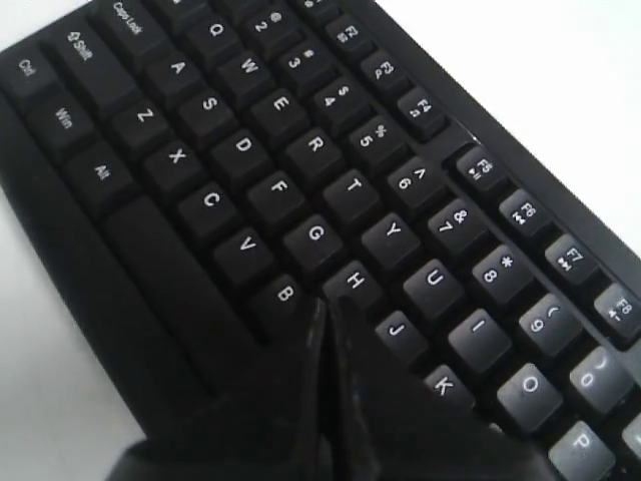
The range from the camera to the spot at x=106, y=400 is fifteen centimetres.
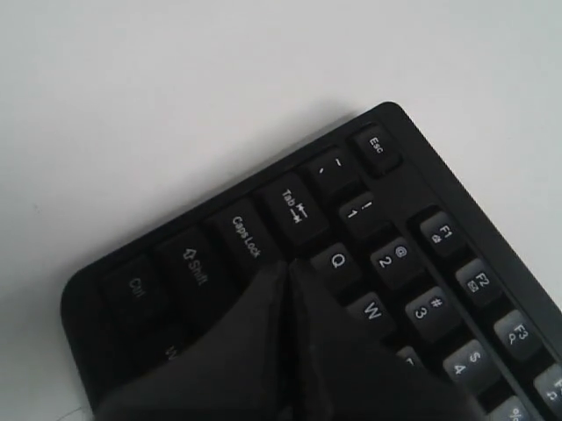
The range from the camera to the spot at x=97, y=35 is nineteen centimetres.
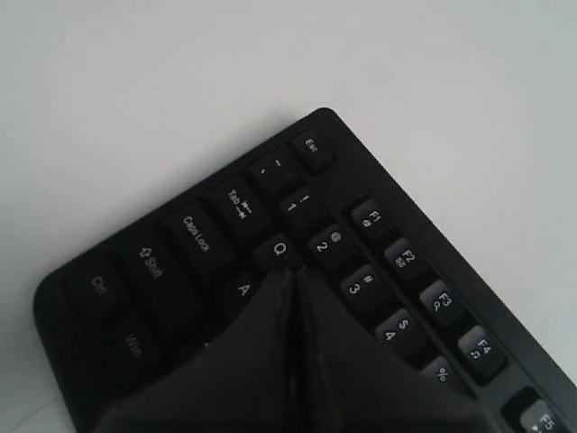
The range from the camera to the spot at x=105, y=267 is sixteen centimetres.
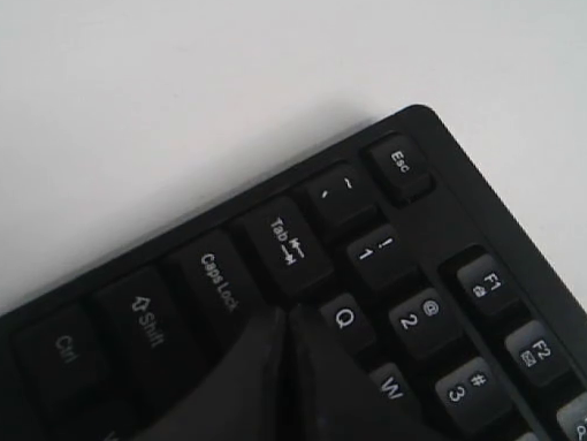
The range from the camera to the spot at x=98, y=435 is twelve centimetres.
